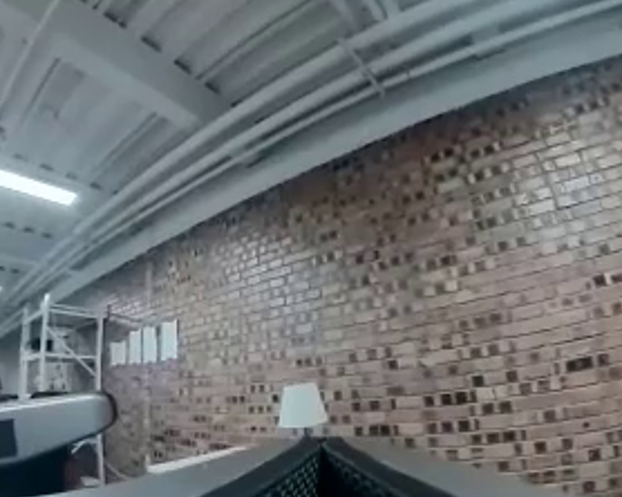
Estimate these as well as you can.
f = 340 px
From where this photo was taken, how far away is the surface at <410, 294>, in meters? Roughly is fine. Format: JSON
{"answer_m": 1.51}

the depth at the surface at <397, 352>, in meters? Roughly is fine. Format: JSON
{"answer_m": 1.47}

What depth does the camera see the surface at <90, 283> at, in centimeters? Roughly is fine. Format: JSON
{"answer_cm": 358}

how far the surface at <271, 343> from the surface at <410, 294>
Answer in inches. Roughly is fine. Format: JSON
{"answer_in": 33}

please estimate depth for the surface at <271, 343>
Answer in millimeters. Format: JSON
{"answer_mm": 1877}

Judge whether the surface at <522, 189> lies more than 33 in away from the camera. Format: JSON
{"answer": true}

